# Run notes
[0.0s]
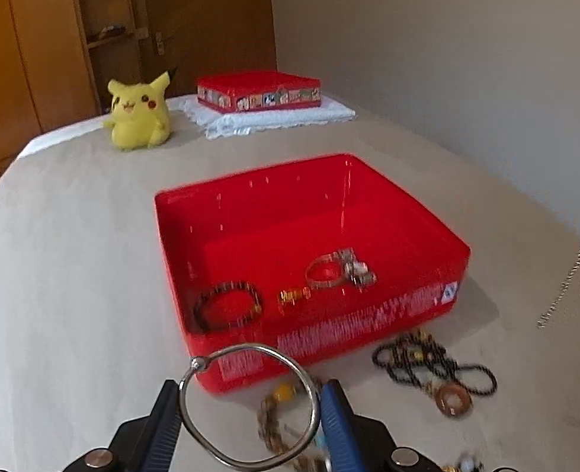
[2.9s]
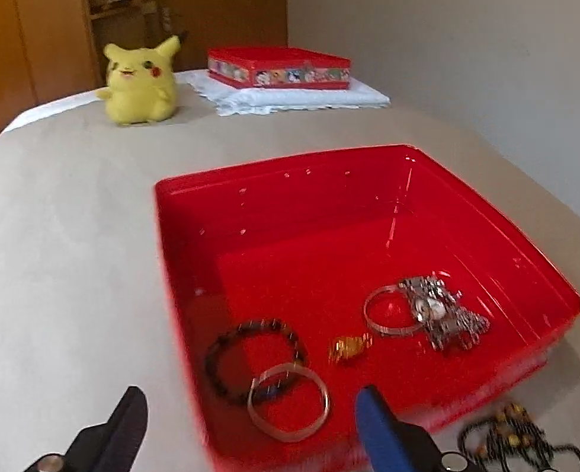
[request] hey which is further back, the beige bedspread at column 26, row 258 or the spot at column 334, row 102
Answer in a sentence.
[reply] In terms of distance to the camera, between the beige bedspread at column 26, row 258 and the spot at column 334, row 102 the larger belongs to the spot at column 334, row 102.
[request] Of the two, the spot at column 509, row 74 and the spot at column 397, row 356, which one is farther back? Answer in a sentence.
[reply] Between the spot at column 397, row 356 and the spot at column 509, row 74, the one that lies farther from the camera is the spot at column 509, row 74.
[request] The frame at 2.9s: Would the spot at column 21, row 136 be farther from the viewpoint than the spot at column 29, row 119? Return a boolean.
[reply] false
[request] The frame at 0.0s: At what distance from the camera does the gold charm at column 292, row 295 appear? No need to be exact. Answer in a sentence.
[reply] The depth of the gold charm at column 292, row 295 is 33 cm.
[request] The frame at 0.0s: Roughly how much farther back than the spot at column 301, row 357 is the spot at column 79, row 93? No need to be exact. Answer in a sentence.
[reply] The depth of the spot at column 79, row 93 minus the depth of the spot at column 301, row 357 comes out to 146 cm.
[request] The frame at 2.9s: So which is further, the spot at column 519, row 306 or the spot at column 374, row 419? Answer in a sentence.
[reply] Comparing the spot at column 519, row 306 with the spot at column 374, row 419, the object at greater depth is the spot at column 519, row 306.
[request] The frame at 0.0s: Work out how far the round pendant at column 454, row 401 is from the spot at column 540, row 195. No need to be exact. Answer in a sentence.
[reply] The 3D distance between the round pendant at column 454, row 401 and the spot at column 540, row 195 comes to 106 cm.
